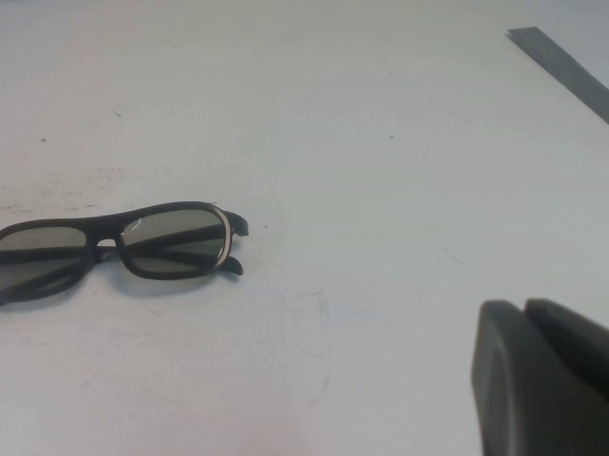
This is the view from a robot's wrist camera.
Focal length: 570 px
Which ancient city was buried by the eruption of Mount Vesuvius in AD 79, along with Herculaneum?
Pompeii

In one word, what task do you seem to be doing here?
Unclear

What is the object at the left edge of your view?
It is a pair of black-framed glasses with dark lenses.

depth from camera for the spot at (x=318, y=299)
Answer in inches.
That's 12.0 inches.

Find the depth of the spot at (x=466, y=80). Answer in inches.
It's 19.5 inches away.

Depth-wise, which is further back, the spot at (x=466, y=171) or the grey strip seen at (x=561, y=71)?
The grey strip seen at (x=561, y=71).

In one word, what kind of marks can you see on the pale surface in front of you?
Scuffs

